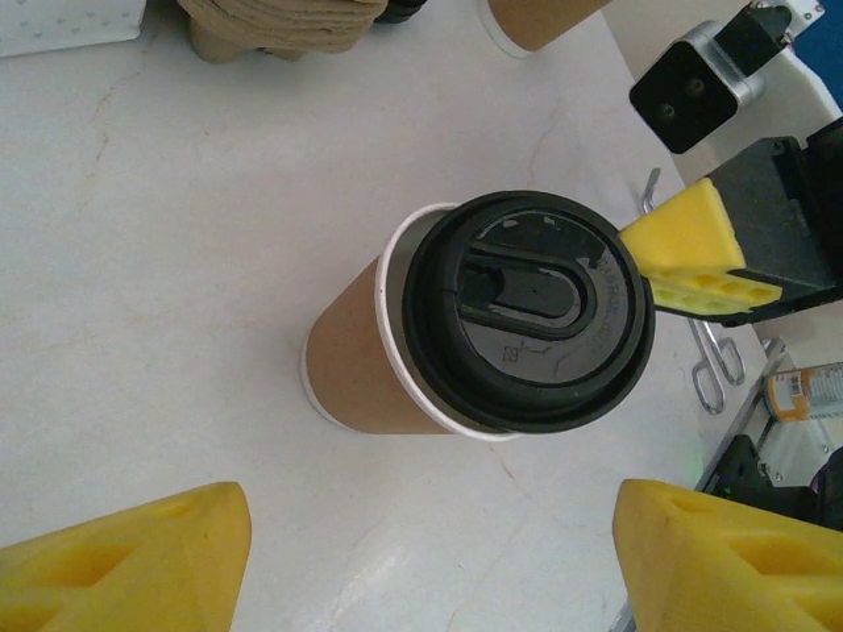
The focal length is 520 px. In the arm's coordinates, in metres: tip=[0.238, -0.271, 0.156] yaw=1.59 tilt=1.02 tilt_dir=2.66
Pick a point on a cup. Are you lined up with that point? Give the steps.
Cup: pixel (522, 26)
Spot straight below the gripper: (205, 523)
Error right in the image ≈ 0.175 m
Error up in the image ≈ 0.361 m
Image right, in the arm's axes = (cos(yaw), sin(yaw)) = (cos(1.59), sin(1.59)) = (-0.019, 1.000)
Image up, in the arm's axes = (-sin(yaw), cos(yaw)) = (-1.000, -0.019)
Move = error right × image right + error up × image up = 0.175 × (-0.019, 1.000) + 0.361 × (-1.000, -0.019) = (-0.364, 0.168) m
Goal = tip + move = (0.238, -0.271) + (-0.364, 0.168) = (-0.126, -0.103) m
Distance to move = √((-0.364)² + 0.168²) = 0.401 m
Lined up (within 0.02 m)? 0.401 ≥ 0.02, so no
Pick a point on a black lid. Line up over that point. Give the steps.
Black lid: pixel (531, 316)
Spot straight below the gripper: (205, 523)
Error right in the image ≈ 0.061 m
Error up in the image ≈ 0.060 m
Image right, in the arm's axes = (cos(yaw), sin(yaw)) = (cos(1.59), sin(1.59)) = (-0.019, 1.000)
Image up, in the arm's axes = (-sin(yaw), cos(yaw)) = (-1.000, -0.019)
Move = error right × image right + error up × image up = 0.061 × (-0.019, 1.000) + 0.060 × (-1.000, -0.019) = (-0.061, 0.060) m
Goal = tip + move = (0.238, -0.271) + (-0.061, 0.060) = (0.177, -0.211) m
Distance to move = √((-0.061)² + 0.060²) = 0.086 m
Already lined up (within 0.02 m)? 0.086 ≥ 0.02, so no
